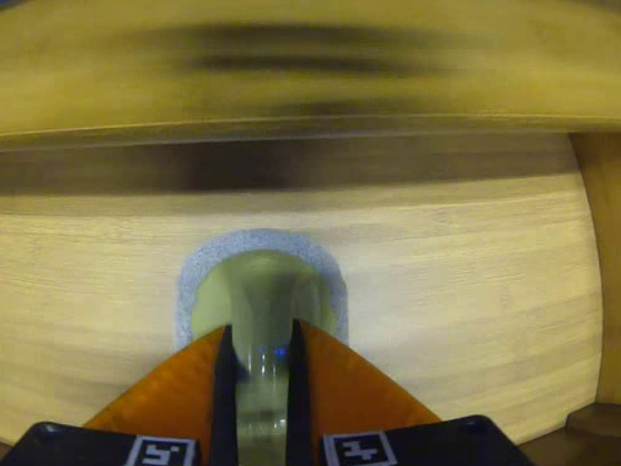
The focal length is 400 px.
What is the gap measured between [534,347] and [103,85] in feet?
0.879

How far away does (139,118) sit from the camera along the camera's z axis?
10.6cm

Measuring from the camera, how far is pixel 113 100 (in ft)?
0.349

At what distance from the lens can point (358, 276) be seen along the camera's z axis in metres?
0.206

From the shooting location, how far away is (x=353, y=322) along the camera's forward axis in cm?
19.9

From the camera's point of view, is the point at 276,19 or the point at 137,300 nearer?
the point at 276,19

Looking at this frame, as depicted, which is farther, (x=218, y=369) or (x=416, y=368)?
(x=416, y=368)

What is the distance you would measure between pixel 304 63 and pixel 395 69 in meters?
0.030

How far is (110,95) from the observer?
0.350ft

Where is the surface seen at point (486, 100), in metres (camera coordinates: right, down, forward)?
(0.061, -0.048, 0.117)

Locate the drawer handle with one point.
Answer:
[260,305]

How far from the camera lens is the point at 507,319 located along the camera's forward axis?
20.9 centimetres

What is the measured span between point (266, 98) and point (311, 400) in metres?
0.100

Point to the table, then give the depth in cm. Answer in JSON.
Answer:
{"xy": [251, 47], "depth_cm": 11.5}

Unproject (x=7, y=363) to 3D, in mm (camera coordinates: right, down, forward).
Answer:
(-171, 102, 172)

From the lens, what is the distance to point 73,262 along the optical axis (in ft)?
0.644

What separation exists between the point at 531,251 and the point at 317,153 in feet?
0.501

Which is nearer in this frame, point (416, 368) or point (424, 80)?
point (424, 80)

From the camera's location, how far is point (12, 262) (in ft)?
0.625
